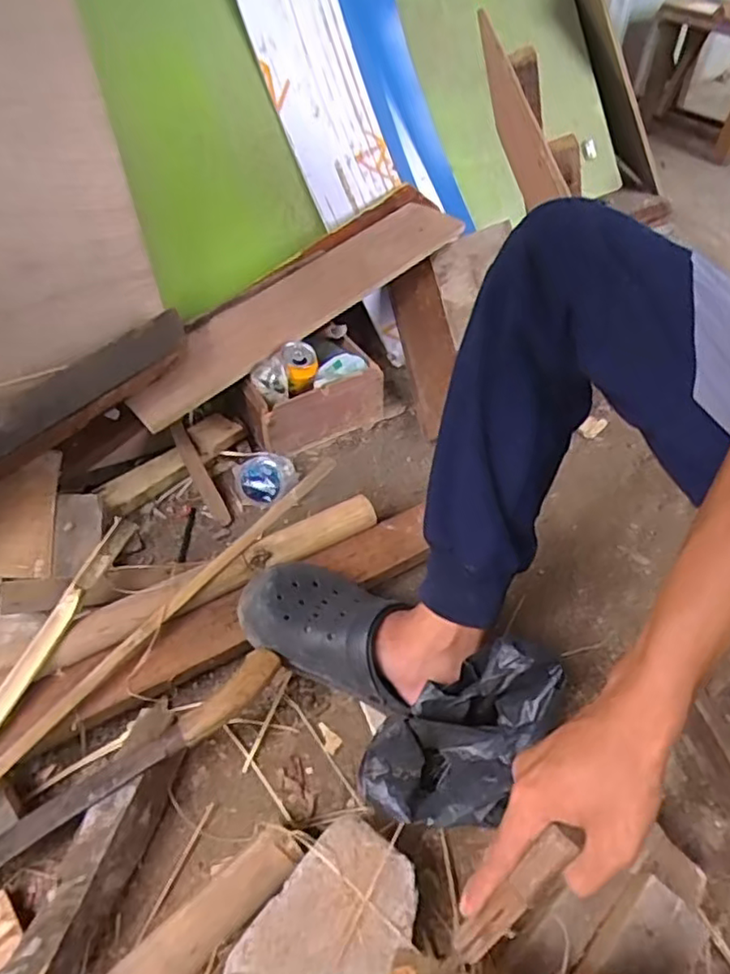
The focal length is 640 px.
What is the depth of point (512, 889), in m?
0.374
